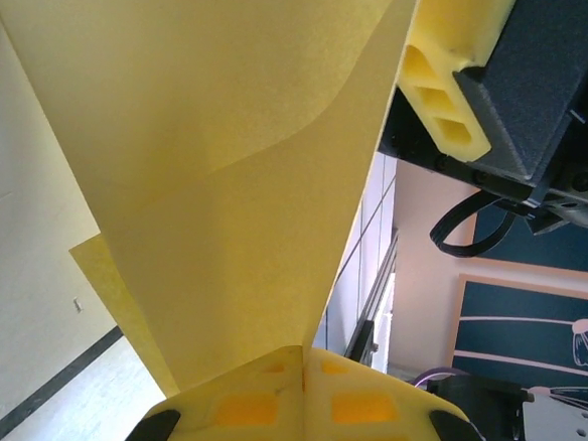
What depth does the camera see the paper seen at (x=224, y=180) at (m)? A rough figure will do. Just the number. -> 0.08
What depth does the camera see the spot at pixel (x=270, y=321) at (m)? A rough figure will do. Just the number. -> 0.09
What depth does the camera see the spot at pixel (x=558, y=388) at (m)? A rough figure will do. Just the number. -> 0.63
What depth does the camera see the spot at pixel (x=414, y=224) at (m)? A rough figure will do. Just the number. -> 0.61
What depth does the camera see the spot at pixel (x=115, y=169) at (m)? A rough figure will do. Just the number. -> 0.08
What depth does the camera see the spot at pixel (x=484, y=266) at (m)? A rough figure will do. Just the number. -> 0.60
